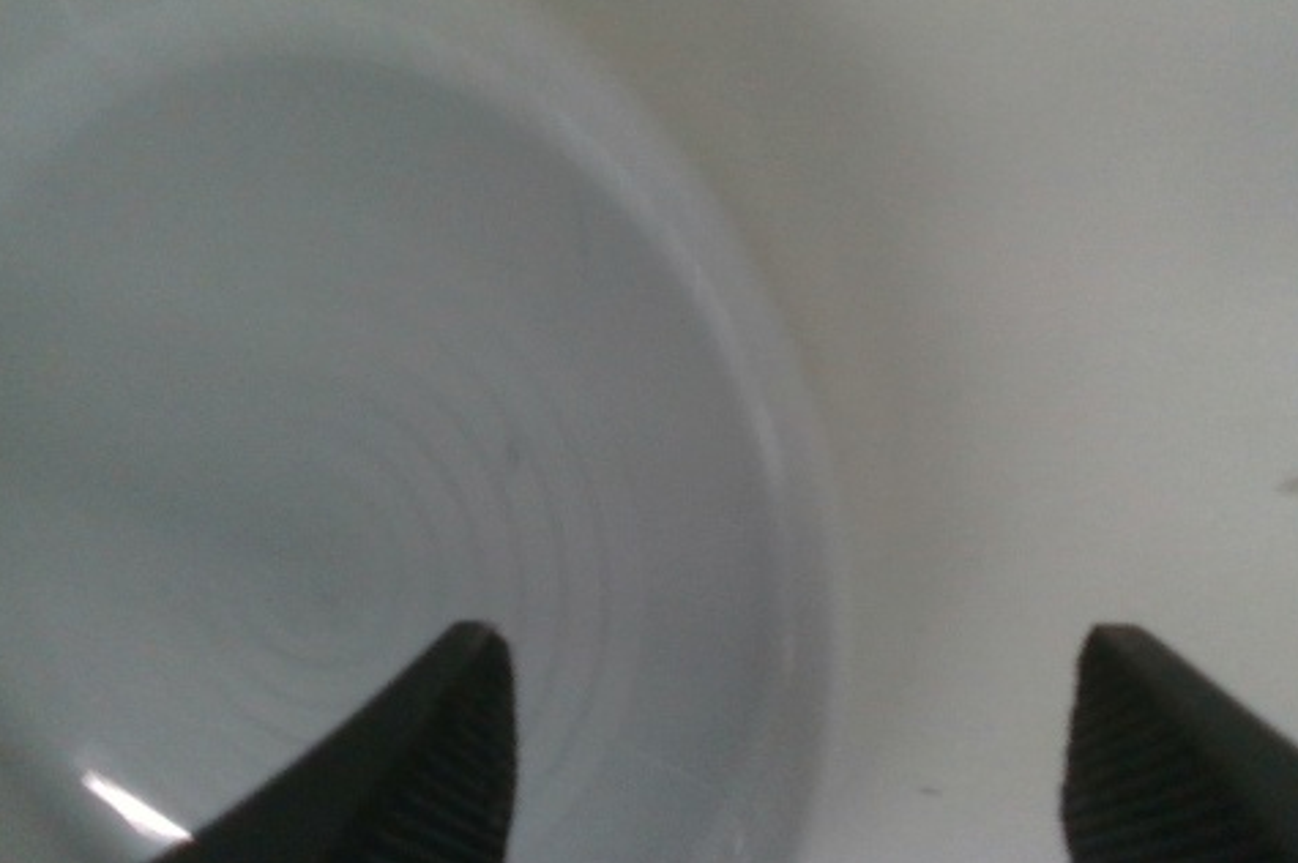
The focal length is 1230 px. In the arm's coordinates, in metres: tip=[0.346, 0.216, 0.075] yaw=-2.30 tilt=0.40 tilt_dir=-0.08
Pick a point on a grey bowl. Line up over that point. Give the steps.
Grey bowl: at (260, 413)
Going straight down, the gripper lands at: (872, 599)
Offset right in the image ≈ -0.095 m
Offset up in the image ≈ 0.027 m
Image right, in the arm's axes = (cos(yaw), sin(yaw)) = (cos(-2.30), sin(-2.30)) = (-0.666, -0.746)
Image up, in the arm's axes = (-sin(yaw), cos(yaw)) = (0.746, -0.666)
Move = offset right × image right + offset up × image up = -0.095 × (-0.666, -0.746) + 0.027 × (0.746, -0.666) = (0.083, 0.053) m
Goal = tip + move = (0.346, 0.216) + (0.083, 0.053) = (0.429, 0.269) m
Distance to move = √(0.083² + 0.053²) = 0.098 m
Already lined up (within 0.02 m)? 0.098 ≥ 0.02, so no
